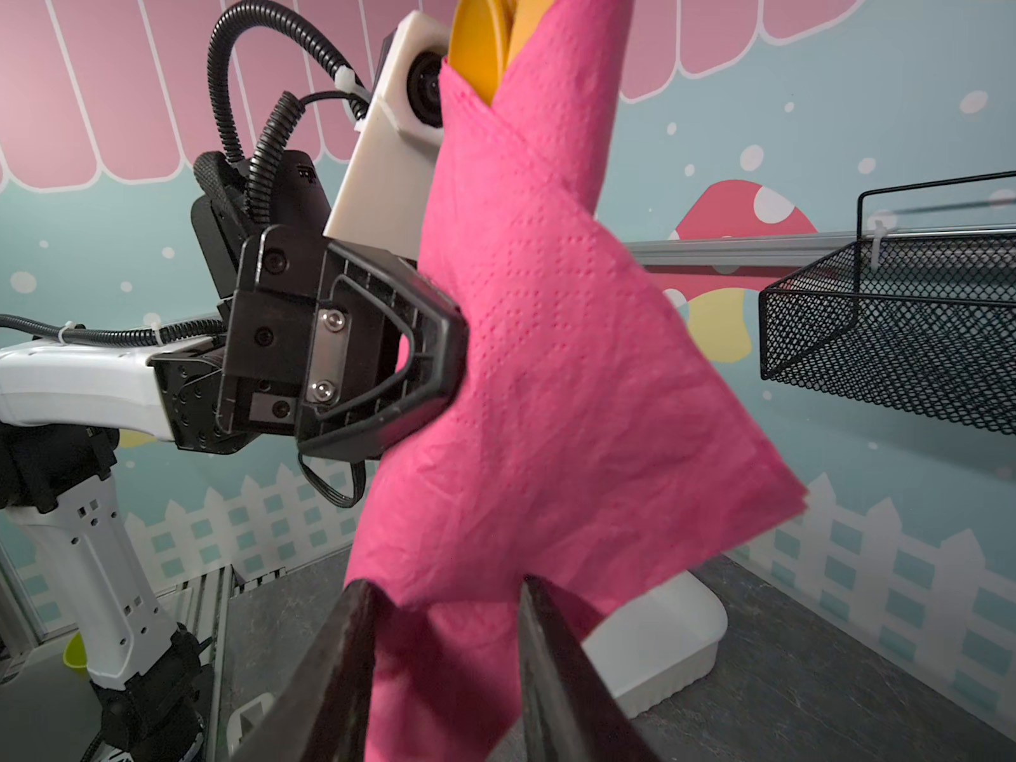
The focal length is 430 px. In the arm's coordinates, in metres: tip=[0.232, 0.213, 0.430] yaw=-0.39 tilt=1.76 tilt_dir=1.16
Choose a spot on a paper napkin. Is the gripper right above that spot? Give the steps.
Paper napkin: at (559, 369)
Spot straight below the gripper: (440, 608)
Error right in the picture ≈ 0.026 m
Error up in the picture ≈ -0.006 m (as if seen from straight overhead; perspective puts the point's pixel above the landing spot)
Picture right, in the arm's axes = (cos(yaw), sin(yaw)) = (cos(-0.39), sin(-0.39)) = (0.925, -0.380)
Picture up, in the arm's axes = (-sin(yaw), cos(yaw)) = (0.380, 0.925)
Move = error right * picture right + error up * picture up = 0.026 * (0.925, -0.380) + (-0.006) * (0.380, 0.925) = (0.022, -0.015) m
New position = tip + move = (0.232, 0.213) + (0.022, -0.015) = (0.254, 0.198) m
Length of the move = sqrt(0.022^2 + (-0.015)^2) = 0.027 m
Lined up (within 0.02 m)? 0.027 >= 0.02, so no
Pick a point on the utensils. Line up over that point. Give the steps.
Utensils: at (479, 46)
Spot straight below the gripper: (440, 608)
Error right in the picture ≈ 0.022 m
Error up in the picture ≈ 0.032 m
Picture right, in the arm's axes = (cos(yaw), sin(yaw)) = (cos(-0.39), sin(-0.39)) = (0.925, -0.380)
Picture up, in the arm's axes = (-sin(yaw), cos(yaw)) = (0.380, 0.925)
Move = error right * picture right + error up * picture up = 0.022 * (0.925, -0.380) + 0.032 * (0.380, 0.925) = (0.033, 0.021) m
New position = tip + move = (0.232, 0.213) + (0.033, 0.021) = (0.265, 0.234) m
Length of the move = sqrt(0.033^2 + 0.021^2) = 0.039 m
Lined up already (within 0.02 m)? 0.039 >= 0.02, so no
